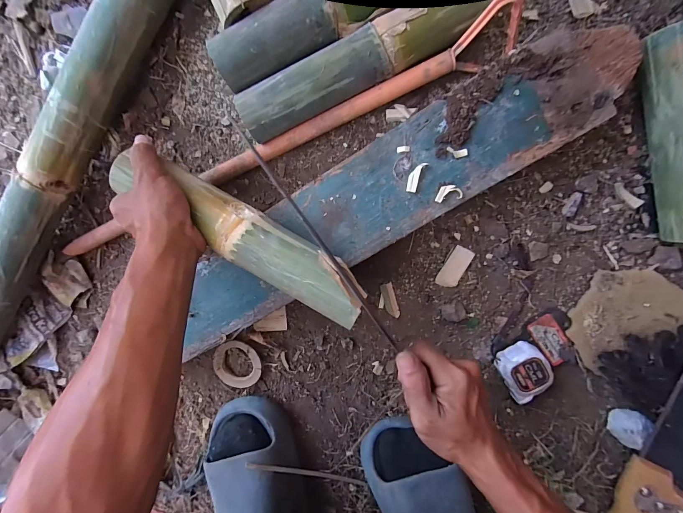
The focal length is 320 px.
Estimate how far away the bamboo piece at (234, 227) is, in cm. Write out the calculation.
Opposite edges: (112, 164), (359, 305)
Actual size ~ 31.0 cm
Apparent size = sqrt((359 - 112)**2 + (305 - 164)**2) = 284 px
Depth = focal length * actual size / apparent size = 320 * 31.0 / 284 = 34.9 cm
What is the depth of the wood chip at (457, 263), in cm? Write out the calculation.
Opposite edges: (466, 248), (443, 286)
Actual size ~ 6.0 cm
Apparent size = sqrt((466 - 443)**2 + (286 - 248)**2) = 44 px
Depth = focal length * actual size / apparent size = 320 * 6.0 / 44 = 43.6 cm
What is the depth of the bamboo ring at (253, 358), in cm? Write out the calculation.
Opposite edges: (212, 364), (261, 364)
Actual size ~ 6.9 cm
Apparent size = 261 - 212 = 49 px
Depth = focal length * actual size / apparent size = 320 * 6.9 / 49 = 45.1 cm
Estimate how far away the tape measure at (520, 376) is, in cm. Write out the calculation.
Opposite edges: (511, 345), (538, 395)
Actual size ~ 7.4 cm
Apparent size = sqrt((538 - 511)**2 + (395 - 345)**2) = 57 px
Depth = focal length * actual size / apparent size = 320 * 7.4 / 57 = 41.5 cm
